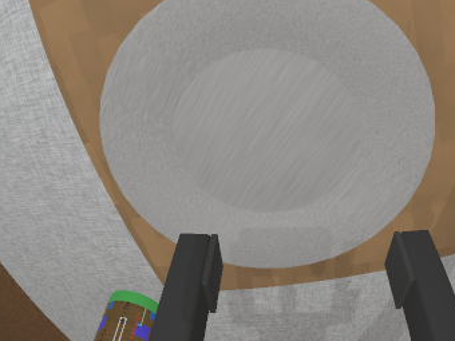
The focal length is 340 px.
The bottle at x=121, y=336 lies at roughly 28.1 cm from the camera.
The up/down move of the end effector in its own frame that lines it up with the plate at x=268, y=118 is 0.6 cm up.
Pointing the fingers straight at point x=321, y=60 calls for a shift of 1.4 cm to the right and 4.5 cm up.
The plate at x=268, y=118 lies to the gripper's left.
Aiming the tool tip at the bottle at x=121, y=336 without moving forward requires 16.5 cm to the left and 21.1 cm down.
